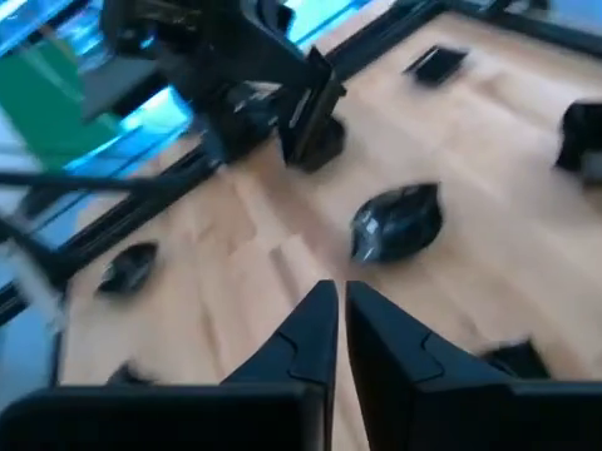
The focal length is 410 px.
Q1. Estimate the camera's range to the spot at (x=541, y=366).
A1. approximately 27.5 centimetres

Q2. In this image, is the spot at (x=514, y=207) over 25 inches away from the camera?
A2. no

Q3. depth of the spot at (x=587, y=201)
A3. approximately 33.6 centimetres

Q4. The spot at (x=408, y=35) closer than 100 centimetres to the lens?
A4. yes

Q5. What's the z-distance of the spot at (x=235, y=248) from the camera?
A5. approximately 51.1 centimetres

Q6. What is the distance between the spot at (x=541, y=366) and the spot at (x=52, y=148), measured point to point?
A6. approximately 357.7 centimetres

